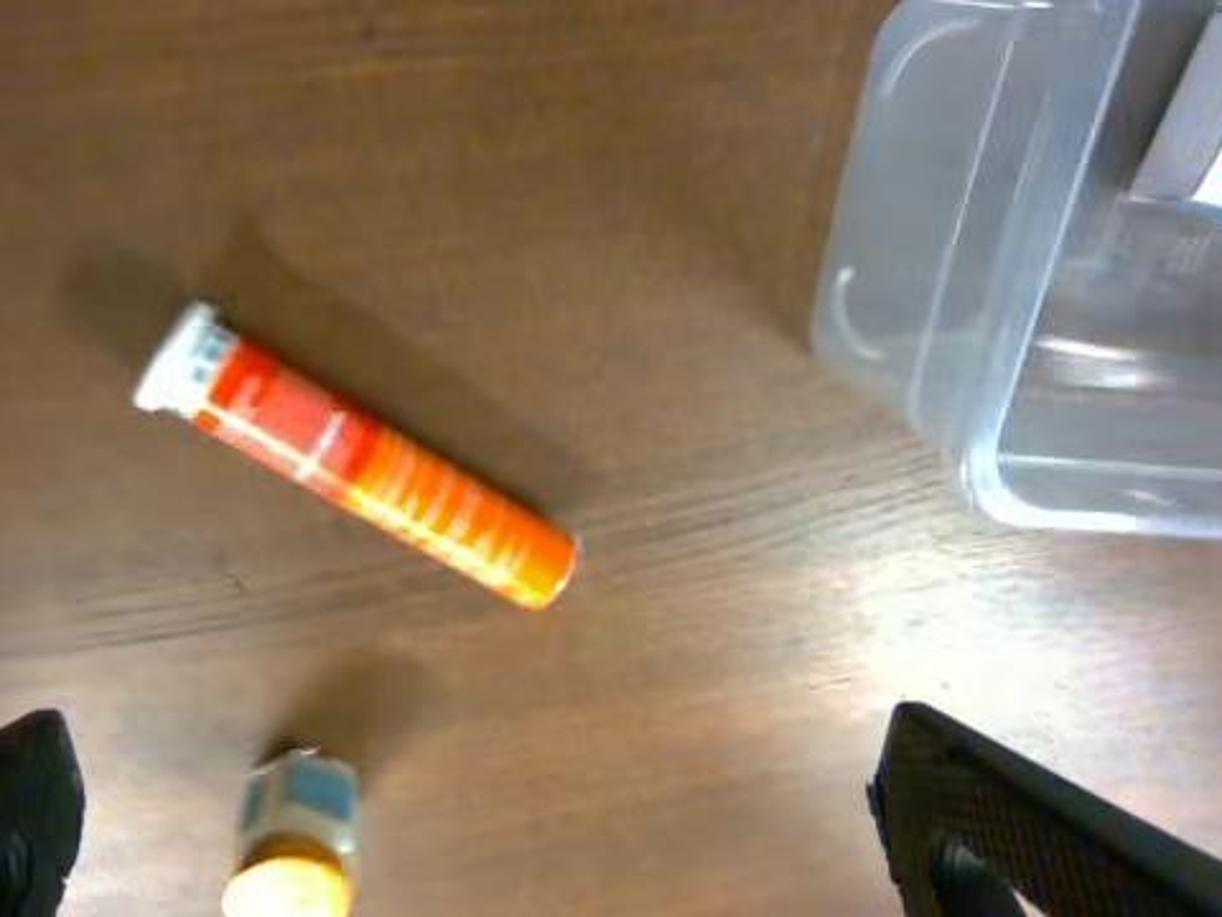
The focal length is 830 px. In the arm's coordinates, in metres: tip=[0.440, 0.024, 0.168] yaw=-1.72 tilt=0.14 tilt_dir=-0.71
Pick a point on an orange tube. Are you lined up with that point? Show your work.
Orange tube: pixel (215, 380)
Spot straight below the gripper: (444, 377)
Gap right in the picture ≈ -0.064 m
Gap up in the picture ≈ 0.009 m
Picture right, in the arm's axes = (cos(yaw), sin(yaw)) = (cos(-1.72), sin(-1.72)) = (-0.149, -0.989)
Picture up, in the arm's axes = (-sin(yaw), cos(yaw)) = (0.989, -0.149)
Move = gap right × picture right + gap up × picture up = -0.064 × (-0.149, -0.989) + 0.009 × (0.989, -0.149) = (0.018, 0.062) m
Goal = tip + move = (0.440, 0.024) + (0.018, 0.062) = (0.458, 0.086) m
Distance to move = √(0.018² + 0.062²) = 0.065 m
Lined up (within 0.02 m)? 0.065 ≥ 0.02, so no
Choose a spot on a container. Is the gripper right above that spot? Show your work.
Container: pixel (1062, 317)
Spot straight below the gripper: (444, 377)
Gap right in the picture ≈ 0.207 m
Gap up in the picture ≈ 0.020 m
Picture right, in the arm's axes = (cos(yaw), sin(yaw)) = (cos(-1.72), sin(-1.72)) = (-0.149, -0.989)
Picture up, in the arm's axes = (-sin(yaw), cos(yaw)) = (0.989, -0.149)
Move = gap right × picture right + gap up × picture up = 0.207 × (-0.149, -0.989) + 0.020 × (0.989, -0.149) = (-0.011, -0.208) m
Goal = tip + move = (0.440, 0.024) + (-0.011, -0.208) = (0.429, -0.184) m
Distance to move = √((-0.011)² + (-0.208)²) = 0.208 m
Lined up (within 0.02 m)? 0.208 ≥ 0.02, so no
